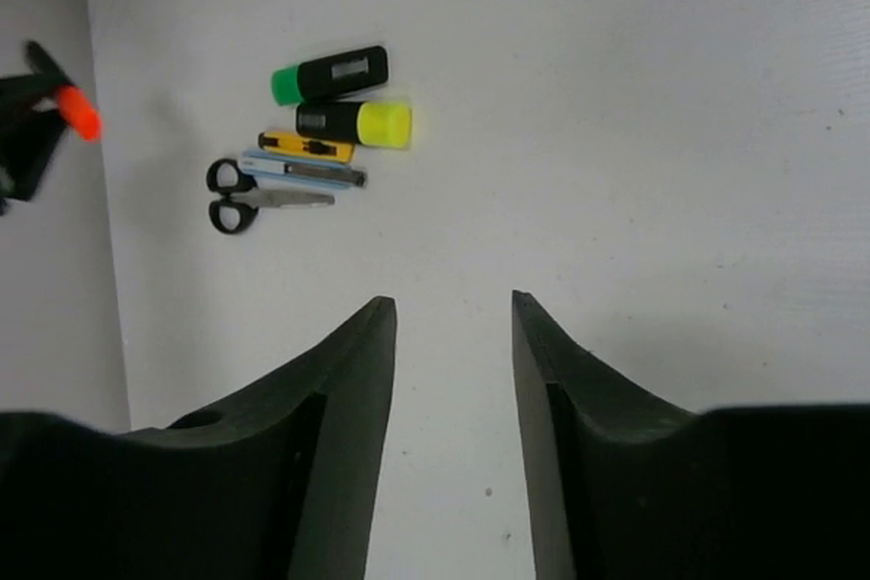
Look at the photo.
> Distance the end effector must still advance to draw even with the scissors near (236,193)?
25.2cm
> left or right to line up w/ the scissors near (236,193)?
left
